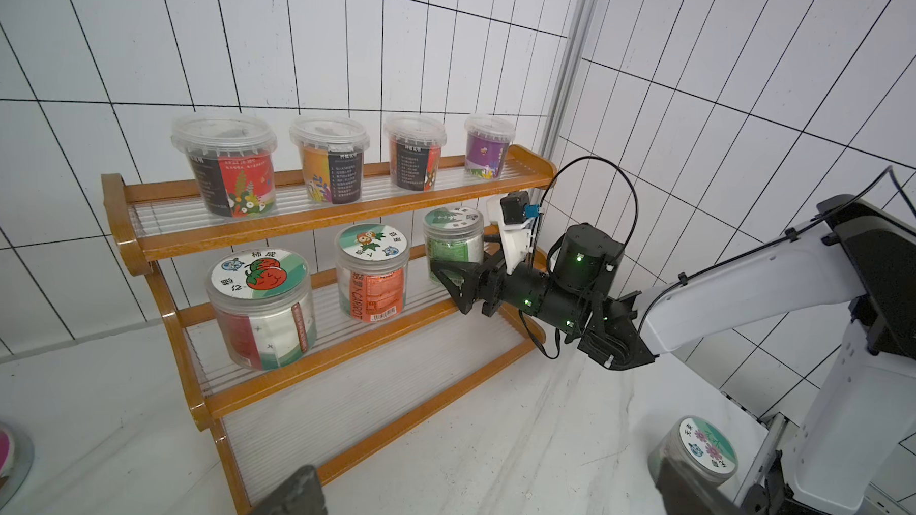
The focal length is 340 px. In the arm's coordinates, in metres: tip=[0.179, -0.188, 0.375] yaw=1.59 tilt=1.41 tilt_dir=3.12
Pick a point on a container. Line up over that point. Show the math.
Container: pixel (259, 284)
Spot straight below the gripper: below the picture
Offset right in the picture ≈ -0.179 m
Offset up in the picture ≈ 0.202 m
Picture right, in the arm's axes = (cos(yaw), sin(yaw)) = (cos(1.59), sin(1.59)) = (-0.019, 1.000)
Picture up, in the arm's axes = (-sin(yaw), cos(yaw)) = (-1.000, -0.019)
Move = offset right × picture right + offset up × picture up = -0.179 × (-0.019, 1.000) + 0.202 × (-1.000, -0.019) = (-0.199, -0.183) m
Target = tip + move = (0.179, -0.188) + (-0.199, -0.183) = (-0.020, -0.371) m
Length of the move = √((-0.199)² + (-0.183)²) = 0.270 m
Lined up already (within 0.02 m)? 0.270 ≥ 0.02, so no
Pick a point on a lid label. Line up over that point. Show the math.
Lid label: pixel (371, 241)
Spot straight below the gripper: below the picture
Offset right in the picture ≈ -0.103 m
Offset up in the picture ≈ 0.293 m
Picture right, in the arm's axes = (cos(yaw), sin(yaw)) = (cos(1.59), sin(1.59)) = (-0.019, 1.000)
Picture up, in the arm's axes = (-sin(yaw), cos(yaw)) = (-1.000, -0.019)
Move = offset right × picture right + offset up × picture up = -0.103 × (-0.019, 1.000) + 0.293 × (-1.000, -0.019) = (-0.291, -0.109) m
Target = tip + move = (0.179, -0.188) + (-0.291, -0.109) = (-0.112, -0.297) m
Length of the move = √((-0.291)² + (-0.109)²) = 0.311 m
Lined up already (within 0.02 m)? 0.311 ≥ 0.02, so no
